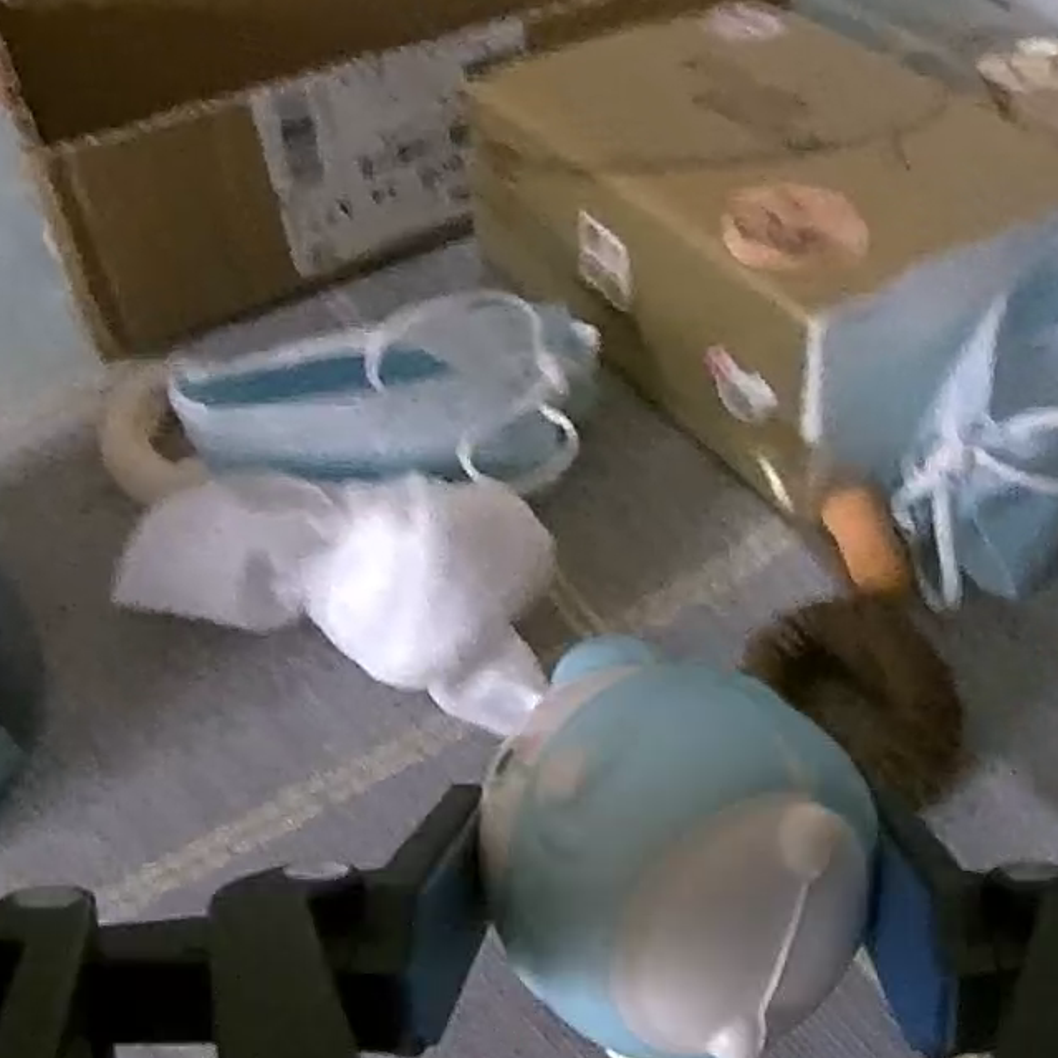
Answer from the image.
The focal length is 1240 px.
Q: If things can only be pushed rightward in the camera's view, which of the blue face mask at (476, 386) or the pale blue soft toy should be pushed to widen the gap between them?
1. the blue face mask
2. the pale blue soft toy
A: 2.
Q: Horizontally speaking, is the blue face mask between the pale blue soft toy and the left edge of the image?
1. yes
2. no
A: 1.
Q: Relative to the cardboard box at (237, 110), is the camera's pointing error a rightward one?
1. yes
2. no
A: 1.
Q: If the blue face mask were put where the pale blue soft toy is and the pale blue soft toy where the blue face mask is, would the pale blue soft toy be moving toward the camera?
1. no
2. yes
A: 1.
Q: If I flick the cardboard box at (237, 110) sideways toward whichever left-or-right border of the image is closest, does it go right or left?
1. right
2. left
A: 2.
